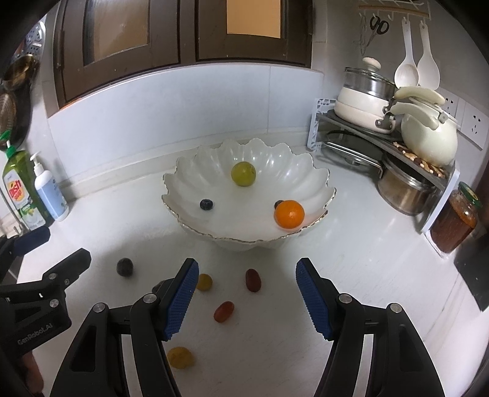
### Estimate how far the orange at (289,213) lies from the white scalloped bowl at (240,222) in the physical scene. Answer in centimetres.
approx 8.1 centimetres

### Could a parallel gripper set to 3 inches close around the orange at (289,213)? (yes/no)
yes

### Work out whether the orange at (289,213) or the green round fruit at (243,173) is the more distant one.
The green round fruit lies farther out.

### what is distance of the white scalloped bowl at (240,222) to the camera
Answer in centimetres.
It's about 30.3 centimetres away.

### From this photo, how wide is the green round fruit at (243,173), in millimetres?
Approximately 47 millimetres.

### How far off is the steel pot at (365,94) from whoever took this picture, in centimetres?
Depth: 30.4 centimetres.

